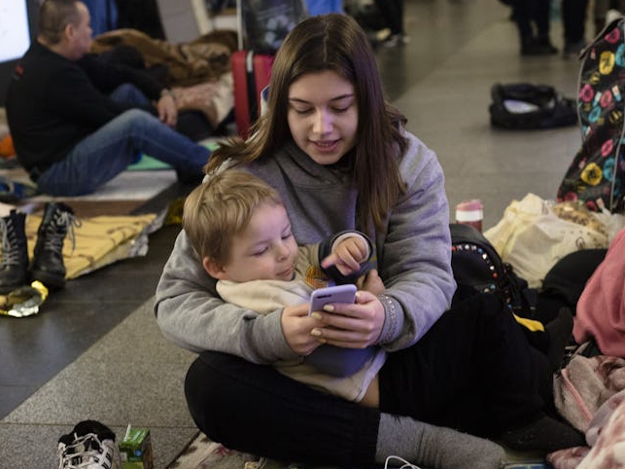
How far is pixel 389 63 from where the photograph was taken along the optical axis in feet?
32.6

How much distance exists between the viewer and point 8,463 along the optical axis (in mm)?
2574

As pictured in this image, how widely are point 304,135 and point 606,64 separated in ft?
6.27

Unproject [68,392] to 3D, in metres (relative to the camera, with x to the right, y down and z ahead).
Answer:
(-0.69, 0.44, 3.00)

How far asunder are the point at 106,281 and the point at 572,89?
439 cm

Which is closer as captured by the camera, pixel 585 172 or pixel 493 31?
pixel 585 172

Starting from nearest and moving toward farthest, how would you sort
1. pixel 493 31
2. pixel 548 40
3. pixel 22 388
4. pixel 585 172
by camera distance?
1. pixel 22 388
2. pixel 585 172
3. pixel 548 40
4. pixel 493 31

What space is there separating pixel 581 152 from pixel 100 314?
1.84 metres

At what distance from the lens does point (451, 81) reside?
858cm

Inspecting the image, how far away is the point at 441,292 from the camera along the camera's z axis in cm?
235

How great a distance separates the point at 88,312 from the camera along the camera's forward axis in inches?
145

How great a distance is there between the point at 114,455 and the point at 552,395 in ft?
3.37

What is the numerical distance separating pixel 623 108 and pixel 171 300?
82.1 inches

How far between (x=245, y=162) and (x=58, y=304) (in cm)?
158

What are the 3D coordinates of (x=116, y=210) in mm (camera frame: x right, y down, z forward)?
(-913, -111, 4961)

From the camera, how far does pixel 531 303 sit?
3.01 m

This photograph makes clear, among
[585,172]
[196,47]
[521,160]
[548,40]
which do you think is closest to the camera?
[585,172]

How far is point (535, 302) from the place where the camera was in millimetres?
3026

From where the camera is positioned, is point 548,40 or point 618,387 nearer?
point 618,387

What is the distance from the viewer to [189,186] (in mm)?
5373

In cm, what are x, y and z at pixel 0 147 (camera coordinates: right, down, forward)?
(-183, -51, 625)

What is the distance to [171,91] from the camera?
6622 mm

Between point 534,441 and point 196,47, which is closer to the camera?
point 534,441
